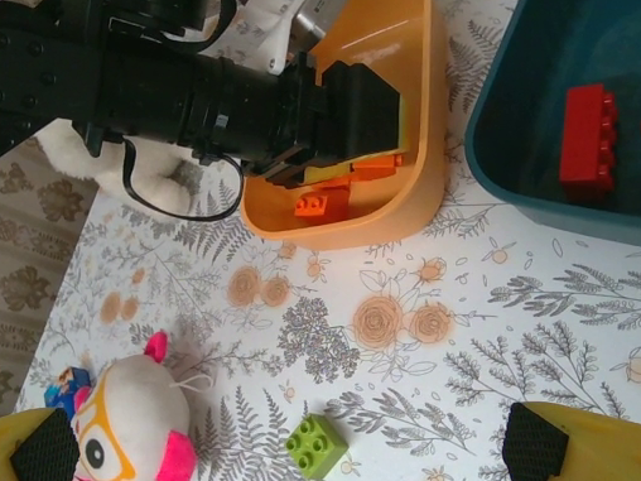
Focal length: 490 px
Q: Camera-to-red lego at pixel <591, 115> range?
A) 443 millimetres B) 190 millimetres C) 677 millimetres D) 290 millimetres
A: D) 290 millimetres
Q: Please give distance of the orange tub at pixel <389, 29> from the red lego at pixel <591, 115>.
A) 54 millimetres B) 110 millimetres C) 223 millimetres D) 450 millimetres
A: C) 223 millimetres
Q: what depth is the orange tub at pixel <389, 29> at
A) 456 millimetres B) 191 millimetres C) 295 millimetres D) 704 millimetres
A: A) 456 millimetres
